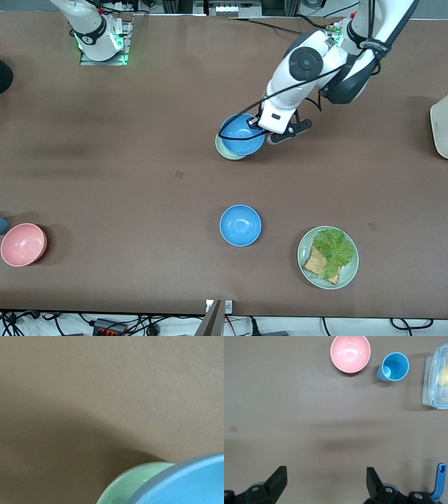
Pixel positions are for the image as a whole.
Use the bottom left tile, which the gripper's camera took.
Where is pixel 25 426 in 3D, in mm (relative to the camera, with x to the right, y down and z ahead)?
(-85, 7, 323)

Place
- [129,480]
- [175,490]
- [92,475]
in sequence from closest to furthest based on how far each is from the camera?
[175,490]
[129,480]
[92,475]

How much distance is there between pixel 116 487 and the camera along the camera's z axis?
28.3 cm

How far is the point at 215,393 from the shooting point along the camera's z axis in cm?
33.3

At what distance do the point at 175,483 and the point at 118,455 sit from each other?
0.580ft

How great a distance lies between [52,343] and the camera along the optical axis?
0.315m

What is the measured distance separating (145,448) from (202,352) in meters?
0.110

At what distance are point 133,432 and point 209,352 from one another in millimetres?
108

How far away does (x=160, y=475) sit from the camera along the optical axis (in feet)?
0.449

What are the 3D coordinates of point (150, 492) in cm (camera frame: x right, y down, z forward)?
(1.5, 2.9, 12.6)

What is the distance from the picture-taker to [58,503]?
0.337m

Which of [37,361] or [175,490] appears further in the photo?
[37,361]

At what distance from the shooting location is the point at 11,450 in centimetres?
32.5

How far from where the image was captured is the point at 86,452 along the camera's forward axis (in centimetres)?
33.2

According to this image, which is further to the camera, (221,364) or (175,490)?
(221,364)

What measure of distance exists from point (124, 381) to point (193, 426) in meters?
0.085

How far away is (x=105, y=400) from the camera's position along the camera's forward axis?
0.326 m
